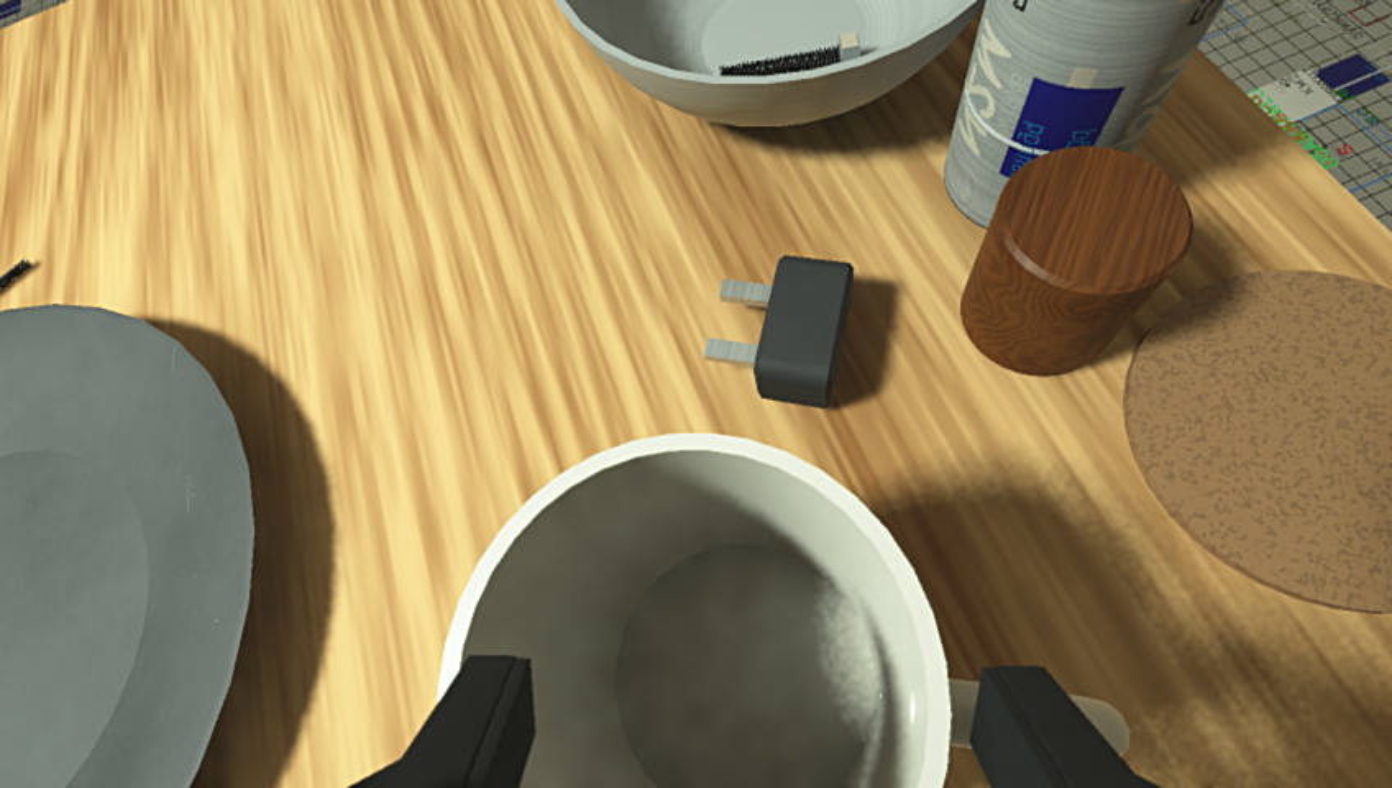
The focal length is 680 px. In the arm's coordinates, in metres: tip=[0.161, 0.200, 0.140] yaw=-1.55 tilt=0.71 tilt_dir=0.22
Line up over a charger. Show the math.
Charger: pixel (793, 330)
Spot straight below the gripper: (783, 687)
Gap right in the picture ≈ 0.007 m
Gap up in the picture ≈ 0.098 m
Picture right, in the arm's axes = (cos(yaw), sin(yaw)) = (cos(-1.55), sin(-1.55)) = (0.021, -1.000)
Picture up, in the arm's axes = (-sin(yaw), cos(yaw)) = (1.000, 0.021)
Move = gap right × picture right + gap up × picture up = 0.007 × (0.021, -1.000) + 0.098 × (1.000, 0.021) = (0.098, -0.005) m
Goal = tip + move = (0.161, 0.200) + (0.098, -0.005) = (0.259, 0.195) m
Distance to move = √(0.098² + (-0.005)²) = 0.098 m
Lined up before the move (within 0.02 m)? 0.098 ≥ 0.02, so no
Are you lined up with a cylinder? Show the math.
Cylinder: pixel (1072, 258)
Spot straight below the gripper: (783, 687)
Gap right in the picture ≈ 0.075 m
Gap up in the picture ≈ 0.099 m
Picture right, in the arm's axes = (cos(yaw), sin(yaw)) = (cos(-1.55), sin(-1.55)) = (0.021, -1.000)
Picture up, in the arm's axes = (-sin(yaw), cos(yaw)) = (1.000, 0.021)
Move = gap right × picture right + gap up × picture up = 0.075 × (0.021, -1.000) + 0.099 × (1.000, 0.021) = (0.101, -0.073) m
Goal = tip + move = (0.161, 0.200) + (0.101, -0.073) = (0.262, 0.127) m
Distance to move = √(0.101² + (-0.073)²) = 0.125 m
Lined up (within 0.02 m)? 0.125 ≥ 0.02, so no
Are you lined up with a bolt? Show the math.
Bolt: pixel (798, 63)
Spot straight below the gripper: (783, 687)
Gap right in the picture ≈ 0.012 m
Gap up in the picture ≈ 0.218 m
Picture right, in the arm's axes = (cos(yaw), sin(yaw)) = (cos(-1.55), sin(-1.55)) = (0.021, -1.000)
Picture up, in the arm's axes = (-sin(yaw), cos(yaw)) = (1.000, 0.021)
Move = gap right × picture right + gap up × picture up = 0.012 × (0.021, -1.000) + 0.218 × (1.000, 0.021) = (0.218, -0.007) m
Goal = tip + move = (0.161, 0.200) + (0.218, -0.007) = (0.379, 0.193) m
Distance to move = √(0.218² + (-0.007)²) = 0.218 m
Lined up (within 0.02 m)? 0.218 ≥ 0.02, so no
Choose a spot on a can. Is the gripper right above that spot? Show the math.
Can: pixel (1064, 84)
Spot straight below the gripper: (783, 687)
Gap right in the picture ≈ 0.076 m
Gap up in the picture ≈ 0.140 m
Picture right, in the arm's axes = (cos(yaw), sin(yaw)) = (cos(-1.55), sin(-1.55)) = (0.021, -1.000)
Picture up, in the arm's axes = (-sin(yaw), cos(yaw)) = (1.000, 0.021)
Move = gap right × picture right + gap up × picture up = 0.076 × (0.021, -1.000) + 0.140 × (1.000, 0.021) = (0.142, -0.073) m
Goal = tip + move = (0.161, 0.200) + (0.142, -0.073) = (0.303, 0.127) m
Distance to move = √(0.142² + (-0.073)²) = 0.160 m
Lined up (within 0.02 m)? 0.160 ≥ 0.02, so no
